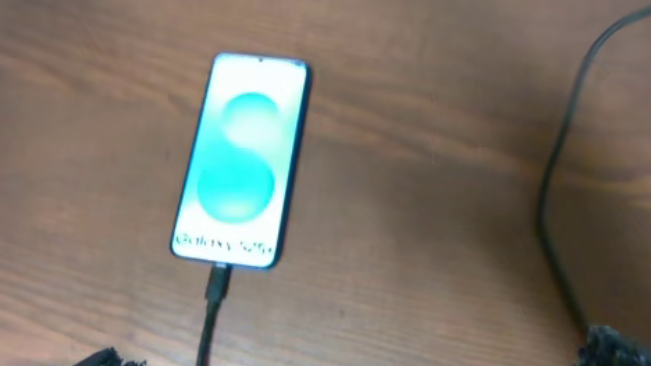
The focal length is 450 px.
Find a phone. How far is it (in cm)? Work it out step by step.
Pixel: (241, 166)
Opposite edges: (223, 262), (261, 56)
Apparent span = sqrt((261 - 223)^2 + (262 - 56)^2) = 209 px
Real span ≈ 15.9 cm
Depth = focal length * real span / apparent span = 450 * 15.9 / 209 = 34.2 cm
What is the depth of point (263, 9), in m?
0.37
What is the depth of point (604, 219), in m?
0.32
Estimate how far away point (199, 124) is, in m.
0.33
